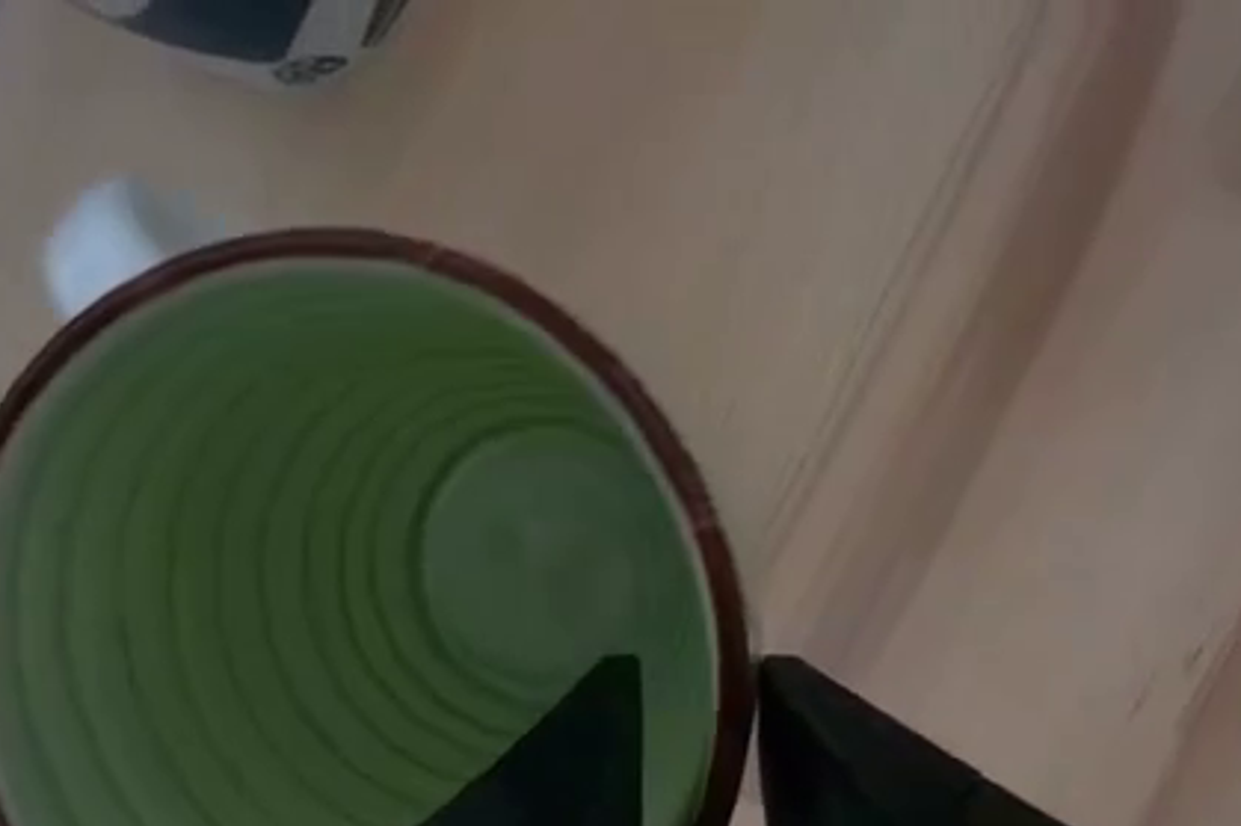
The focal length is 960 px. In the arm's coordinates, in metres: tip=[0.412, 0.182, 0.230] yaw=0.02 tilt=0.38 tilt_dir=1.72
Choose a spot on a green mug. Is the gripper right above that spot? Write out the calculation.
Green mug: pixel (342, 563)
Where the gripper would land: (693, 614)
Gap right in the picture ≈ -0.055 m
Gap up in the picture ≈ 0.017 m
Picture right, in the arm's axes = (cos(yaw), sin(yaw)) = (cos(0.02), sin(0.02)) = (1.000, 0.020)
Picture up, in the arm's axes = (-sin(yaw), cos(yaw)) = (-0.020, 1.000)
Move = gap right * picture right + gap up * picture up = -0.055 * (1.000, 0.020) + 0.017 * (-0.020, 1.000) = (-0.055, 0.016) m
New position = tip + move = (0.412, 0.182) + (-0.055, 0.016) = (0.357, 0.198) m
Length of the move = sqrt((-0.055)^2 + 0.016^2) = 0.057 m
Lined up (within 0.02 m)? 0.057 >= 0.02, so no
